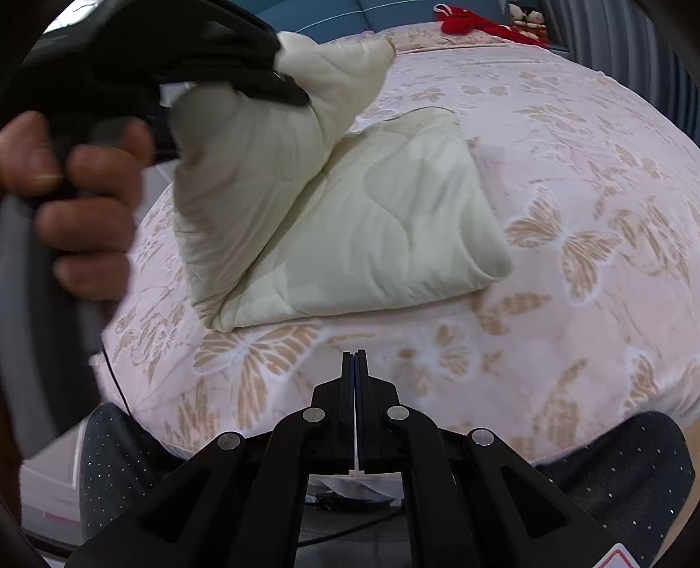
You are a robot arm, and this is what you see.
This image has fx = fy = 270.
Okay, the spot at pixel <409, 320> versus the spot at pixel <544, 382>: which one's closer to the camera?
the spot at pixel <544, 382>

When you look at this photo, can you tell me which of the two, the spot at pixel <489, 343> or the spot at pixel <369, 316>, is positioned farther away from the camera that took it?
the spot at pixel <369, 316>

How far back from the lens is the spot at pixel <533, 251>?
18.9 centimetres

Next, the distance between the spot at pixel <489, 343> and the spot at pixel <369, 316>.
9.4 centimetres

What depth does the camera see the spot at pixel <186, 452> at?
20.1 centimetres

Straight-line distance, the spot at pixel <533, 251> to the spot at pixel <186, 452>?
37.7 centimetres

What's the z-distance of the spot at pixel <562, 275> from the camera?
16.7 centimetres

